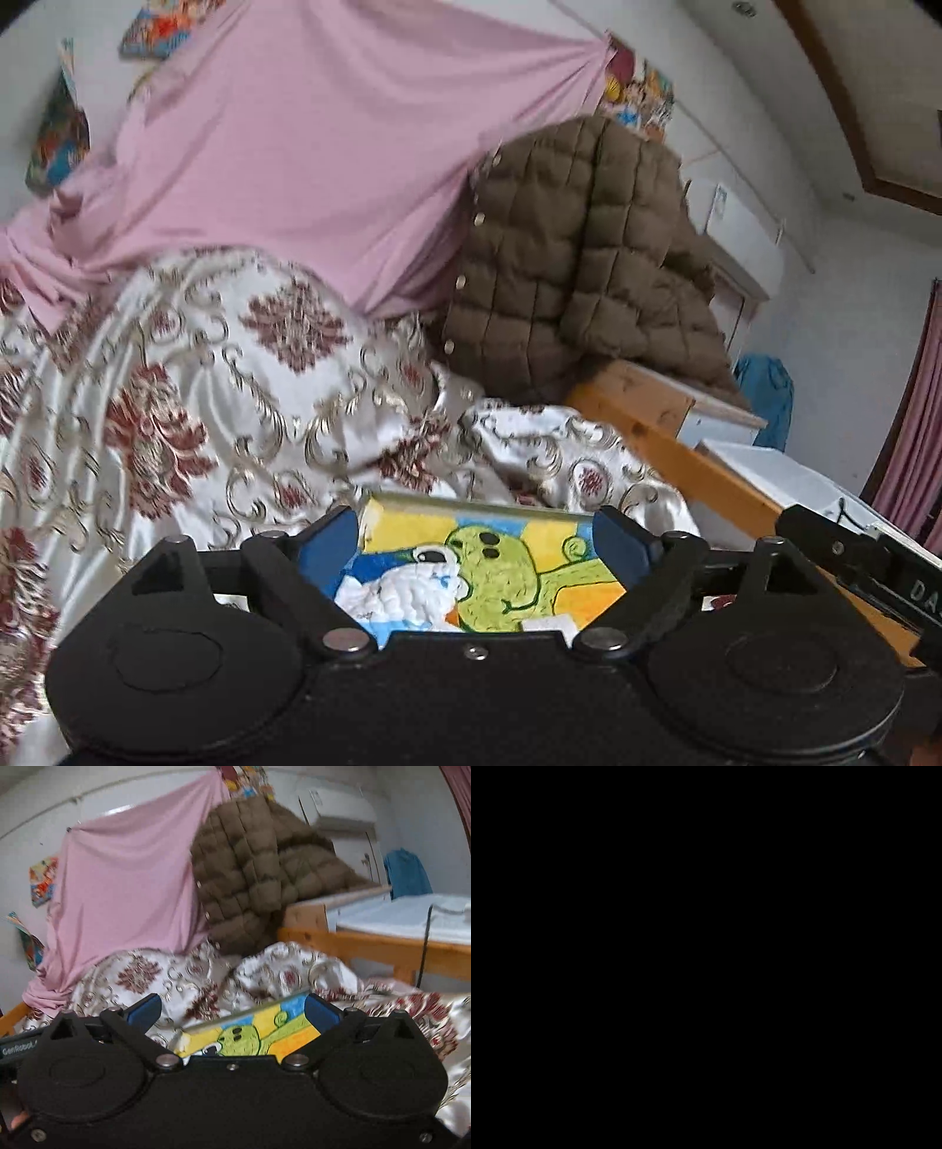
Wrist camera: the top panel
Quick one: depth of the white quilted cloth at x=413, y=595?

349 millimetres

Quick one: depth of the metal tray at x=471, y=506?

550 millimetres

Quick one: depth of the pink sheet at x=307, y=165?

885 millimetres

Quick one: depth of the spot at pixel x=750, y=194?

1729 millimetres

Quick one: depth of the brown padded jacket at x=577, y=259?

812 millimetres

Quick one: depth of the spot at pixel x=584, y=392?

823 millimetres

